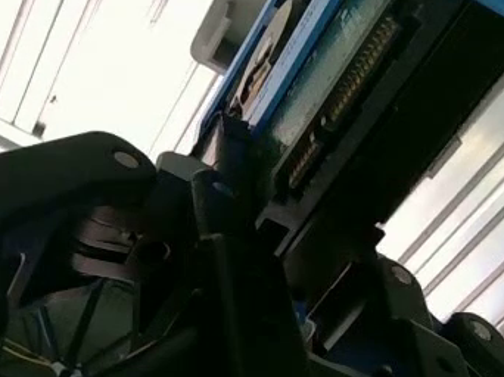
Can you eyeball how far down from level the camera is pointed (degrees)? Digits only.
61
